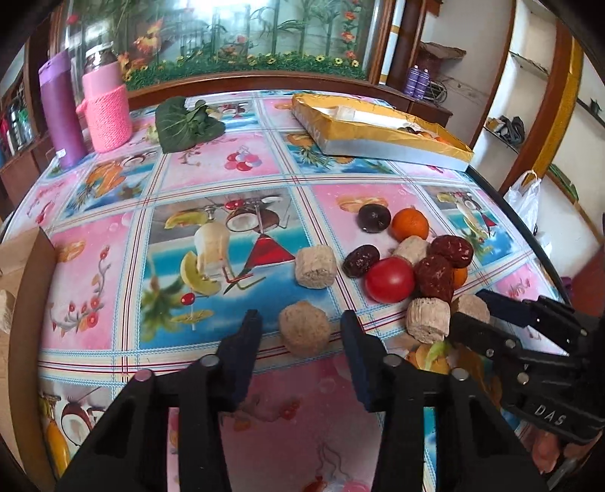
Q1. Estimate how far from the lens the point at [431, 416] is. I need it in millimeters. Reply in plain English.
A1. Around 98 millimetres.

Q2. depth of the point at [122, 151]
I need it in millimeters. Reply in plain English.
A2. Estimated at 249 millimetres.

Q3. Where along the depth axis is the point at [391, 147], counting from the camera (millimeters)? Reply in plain English.
A3. It's 265 millimetres away.

Q4. Report the point-to-point distance between the point at [222, 297] and the point at [135, 322]. I need it in millimeters. Reply in plain English.
A4. 61 millimetres

Q5. Report the depth value at the point at [344, 263]. I need it in millimeters. Reply in plain English.
A5. The depth is 153 millimetres.

Q6. Tell me the distance from the camera to the point at [135, 322]. I need it in millimeters. Reply in plain English.
A6. About 114 millimetres.

Q7. In terms of depth, which comes first from the camera: the point at [307, 225] or the point at [222, 297]? Reply in plain English.
A7. It looks like the point at [222, 297] is nearer.

